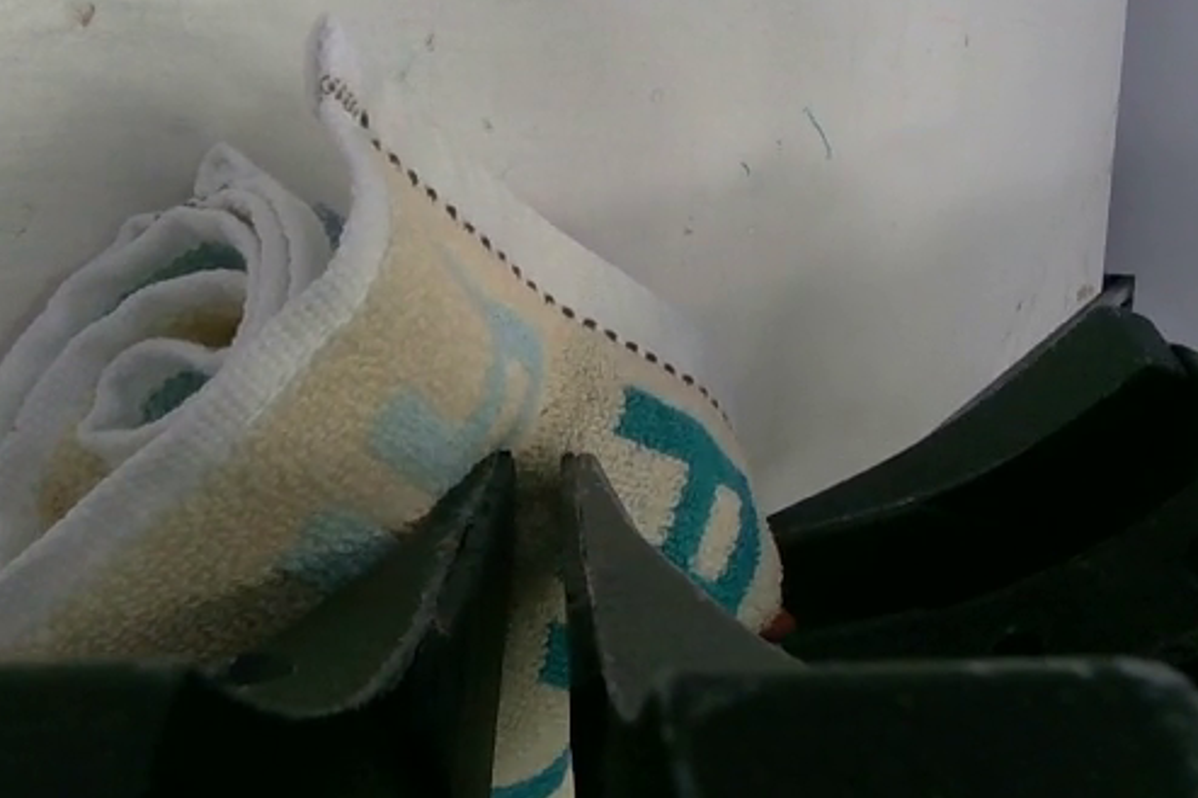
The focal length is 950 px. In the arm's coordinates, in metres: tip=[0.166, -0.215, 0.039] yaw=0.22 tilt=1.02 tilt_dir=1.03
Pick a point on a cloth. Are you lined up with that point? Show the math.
Cloth: pixel (224, 418)
Going straight down, the gripper lands at: (386, 419)
Gap right in the image ≈ -0.055 m
Gap up in the image ≈ 0.023 m
Image right, in the arm's axes = (cos(yaw), sin(yaw)) = (cos(0.22), sin(0.22)) = (0.976, 0.218)
Image up, in the arm's axes = (-sin(yaw), cos(yaw)) = (-0.218, 0.976)
Move = gap right × image right + gap up × image up = -0.055 × (0.976, 0.218) + 0.023 × (-0.218, 0.976) = (-0.059, 0.010) m
Target = tip + move = (0.166, -0.215) + (-0.059, 0.010) = (0.107, -0.205) m
Distance to move = √((-0.059)² + 0.010²) = 0.060 m
Lined up (within 0.02 m)? 0.060 ≥ 0.02, so no
